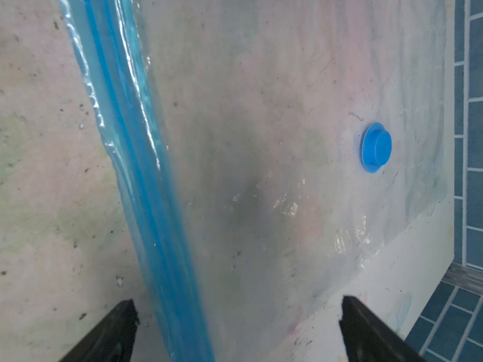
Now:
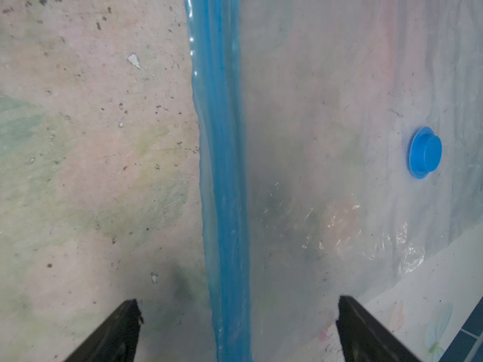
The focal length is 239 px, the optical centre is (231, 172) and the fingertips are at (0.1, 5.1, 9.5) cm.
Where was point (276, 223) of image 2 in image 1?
[246, 222]
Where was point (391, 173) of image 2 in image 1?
[347, 169]
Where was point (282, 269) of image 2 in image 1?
[251, 267]
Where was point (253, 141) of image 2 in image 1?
[221, 143]
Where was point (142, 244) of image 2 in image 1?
[106, 247]
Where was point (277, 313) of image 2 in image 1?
[247, 311]
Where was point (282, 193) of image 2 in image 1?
[252, 194]
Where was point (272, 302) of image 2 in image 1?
[242, 300]
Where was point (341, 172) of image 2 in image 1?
[305, 172]
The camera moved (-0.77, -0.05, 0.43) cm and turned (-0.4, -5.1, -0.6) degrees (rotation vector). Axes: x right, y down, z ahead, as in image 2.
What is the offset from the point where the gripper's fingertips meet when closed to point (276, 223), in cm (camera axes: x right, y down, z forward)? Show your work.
Match in image 1: (246, 222)
Lens distortion: small
With the camera's turn undone = (246, 222) rotated by (0.4, 5.1, 0.6) degrees = (267, 221)
Shift in x = 267 − 276 = -9 px, too small to triangulate
Depth by eye ≈ 18.0 cm
Right of the camera ≈ 3.3 cm
Down from the camera ≈ 3.6 cm
Offset = (right, down, depth) − fingertips = (3.3, 3.6, 18.0) − (0.1, 5.1, 9.5) = (3.2, -1.5, 8.5) cm
If I closed now, would that point be between the fingertips? no
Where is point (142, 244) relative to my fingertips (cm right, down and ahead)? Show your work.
Match in image 1: (106, 247)
Lens distortion: small
With the camera's turn undone = (106, 247) rotated by (0.4, 5.1, 0.6) degrees = (131, 241)
Shift in x = 131 − 142 = -11 px
Pixels from centre = 131 − 231 = -100 px
Depth = (focal length × move right − pixels from centre × move ahead) ÷ shift = (239 × (-0.77) − (-100) × 0.43) ÷ (-11) = (-184.03 − (-43)) ÷ (-11) = -141.03 ÷ (-11) = 12.8 cm
Right of the camera ≈ -4.8 cm
Down from the camera ≈ 3.6 cm
Offset = (right, down, depth) − fingertips = (-4.8, 3.6, 12.8) − (0.1, 5.1, 9.5) = (-4.9, -1.5, 3.3) cm
If I closed now, would that point be between the fingertips? no
